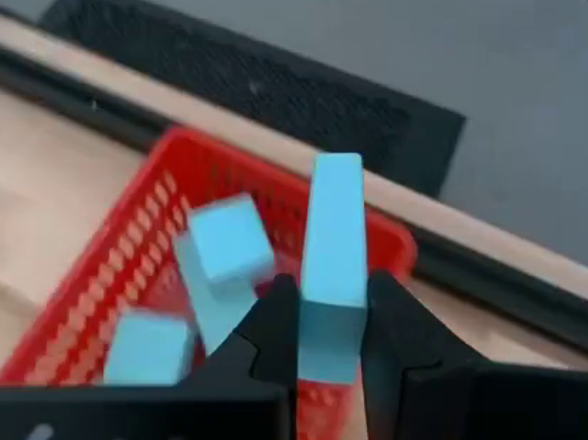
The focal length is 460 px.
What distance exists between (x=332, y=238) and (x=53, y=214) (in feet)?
0.607

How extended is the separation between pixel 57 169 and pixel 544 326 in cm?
25.9

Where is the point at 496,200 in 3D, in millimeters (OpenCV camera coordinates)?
(516, -51, 1197)

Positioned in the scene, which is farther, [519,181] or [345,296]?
[519,181]

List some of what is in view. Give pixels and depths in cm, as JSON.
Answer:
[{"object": "light blue bar block", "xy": [336, 228], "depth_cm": 11.0}]

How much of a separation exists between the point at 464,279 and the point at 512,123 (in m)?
1.212

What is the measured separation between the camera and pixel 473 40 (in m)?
1.373

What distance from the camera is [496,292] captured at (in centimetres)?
22.5

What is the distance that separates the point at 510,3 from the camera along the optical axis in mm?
1433

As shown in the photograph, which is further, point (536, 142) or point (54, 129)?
point (536, 142)

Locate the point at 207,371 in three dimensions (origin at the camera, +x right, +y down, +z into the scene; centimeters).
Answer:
(-1.2, 2.1, 6.3)

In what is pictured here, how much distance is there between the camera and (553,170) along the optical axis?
1243mm

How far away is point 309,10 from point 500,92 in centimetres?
60.2

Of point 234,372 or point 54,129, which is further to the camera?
point 54,129

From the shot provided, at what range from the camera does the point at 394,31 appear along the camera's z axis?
4.470 feet

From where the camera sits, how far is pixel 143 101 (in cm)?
24.6

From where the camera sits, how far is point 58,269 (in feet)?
0.733

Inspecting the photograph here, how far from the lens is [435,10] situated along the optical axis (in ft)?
4.599
